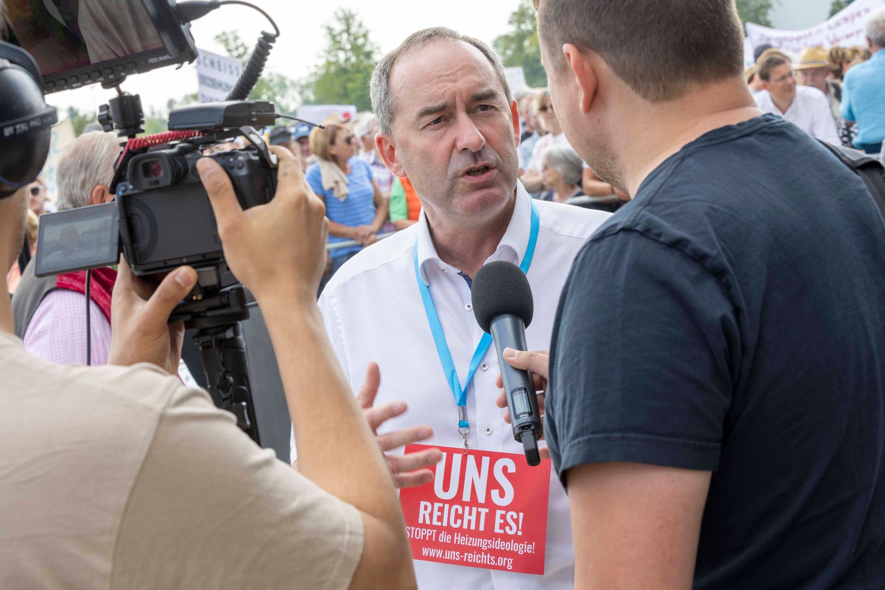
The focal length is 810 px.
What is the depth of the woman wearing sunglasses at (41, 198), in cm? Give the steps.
Edge pixels: (34, 180), (45, 213)
True span ≈ 33.6 cm
Span in pixels = √((45 − 34)² + (213 − 180)²) = 35 px
Distance = focal length × true span / span in pixels = 810 × 33.6 / 35 = 777.6 cm
